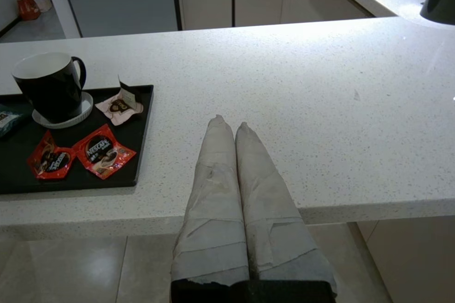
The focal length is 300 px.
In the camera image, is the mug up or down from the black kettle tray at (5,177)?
up
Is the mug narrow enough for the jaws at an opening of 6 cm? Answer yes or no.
No.
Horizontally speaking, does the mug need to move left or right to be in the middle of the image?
right
